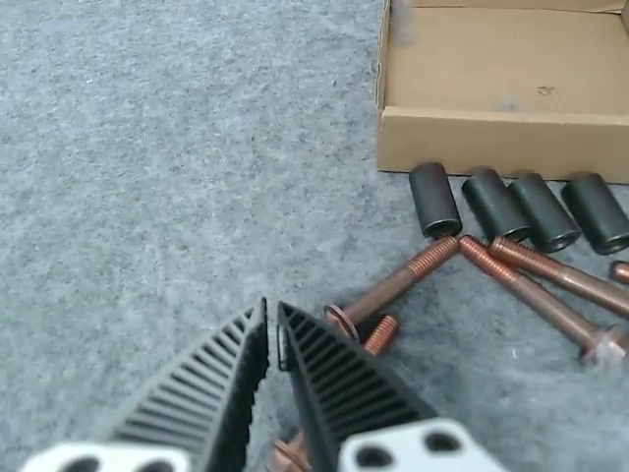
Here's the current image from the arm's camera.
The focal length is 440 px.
**Is the spot at (214, 190) more in the foreground than the short bolt @ (380, 335)?**
No

**Compute the depth of the spot at (273, 305) in camera coordinates. Measure in cm. Digits only.**
18.3

**From where this photo was taken, how far away is the spot at (185, 64)? Measure in cm. Digits only.**
26.6

**Can you estimate how far the spot at (185, 64) is from the short bolt @ (380, 335)? Measure in cm. Digits only.**
20.1

**Depth check: which is nearer the camera, the spot at (374, 24) or the spot at (551, 133)?**
spot at (551, 133)

